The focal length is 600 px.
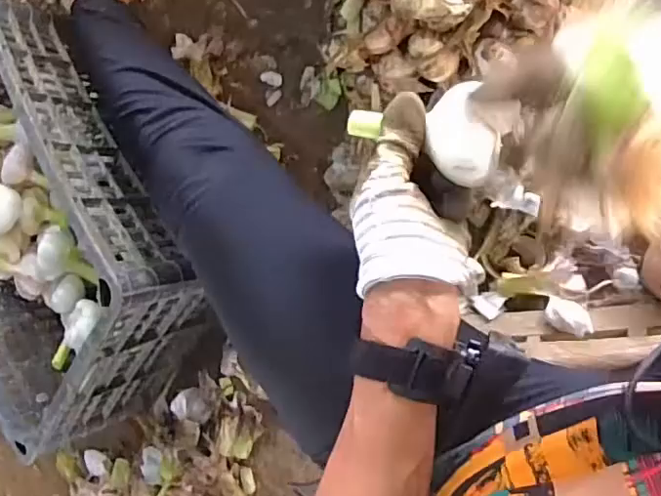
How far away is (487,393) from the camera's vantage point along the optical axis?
1.184 ft

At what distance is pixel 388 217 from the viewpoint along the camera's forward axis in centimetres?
35.6

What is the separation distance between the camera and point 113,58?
0.60 metres

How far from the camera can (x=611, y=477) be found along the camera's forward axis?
256mm

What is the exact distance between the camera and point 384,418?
336 millimetres

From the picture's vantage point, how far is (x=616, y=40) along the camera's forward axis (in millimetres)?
197

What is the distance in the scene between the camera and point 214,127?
51.8 cm

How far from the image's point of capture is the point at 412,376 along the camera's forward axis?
33.6 cm

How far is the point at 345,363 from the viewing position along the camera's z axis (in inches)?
14.54

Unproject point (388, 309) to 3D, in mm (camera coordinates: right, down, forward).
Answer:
(33, 35, 347)
